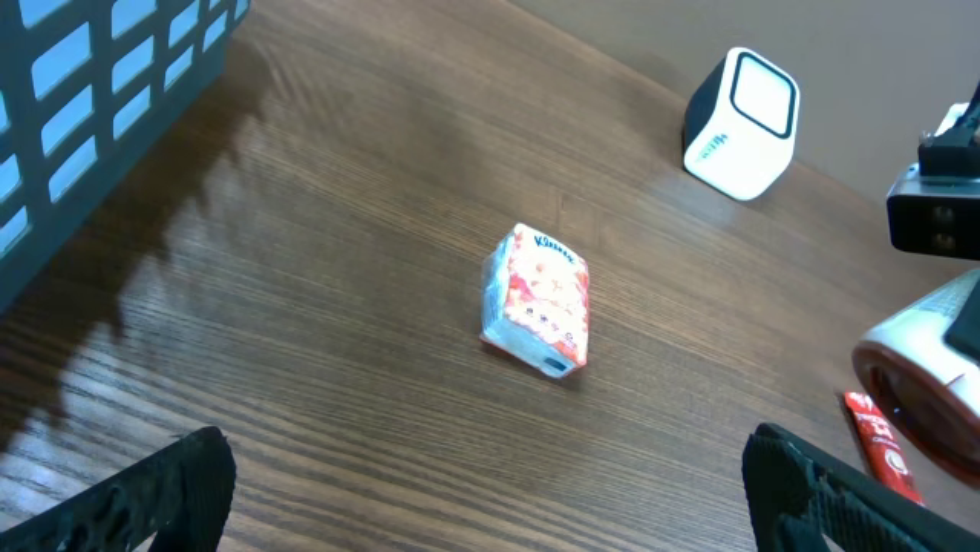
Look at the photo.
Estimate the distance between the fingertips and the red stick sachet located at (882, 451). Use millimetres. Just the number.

373

